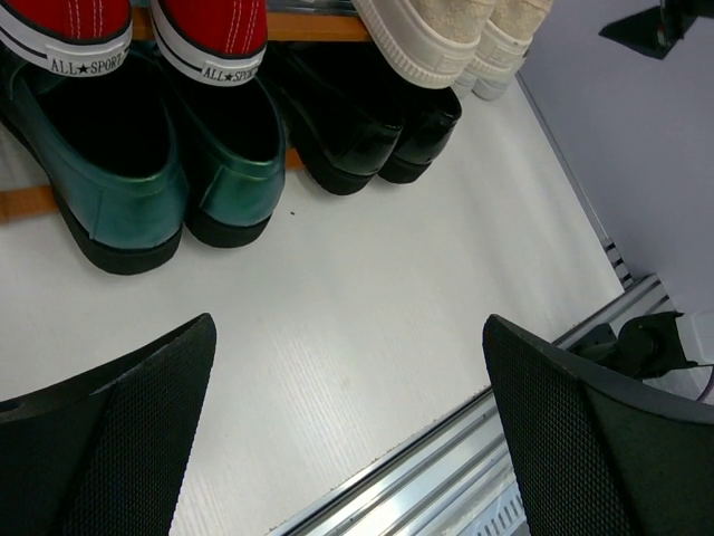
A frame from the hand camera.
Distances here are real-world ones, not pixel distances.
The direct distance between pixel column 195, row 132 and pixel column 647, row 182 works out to 0.745 metres.
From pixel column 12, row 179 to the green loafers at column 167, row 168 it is 0.165 metres.
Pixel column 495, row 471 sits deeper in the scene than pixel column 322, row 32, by 0.144 metres.
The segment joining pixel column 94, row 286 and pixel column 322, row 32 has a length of 0.265 metres.
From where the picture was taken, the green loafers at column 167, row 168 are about 0.267 metres away.
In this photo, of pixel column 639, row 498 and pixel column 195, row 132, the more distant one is pixel column 195, row 132.
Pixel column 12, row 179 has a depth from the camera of 0.334 metres.
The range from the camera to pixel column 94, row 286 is 0.343 metres.
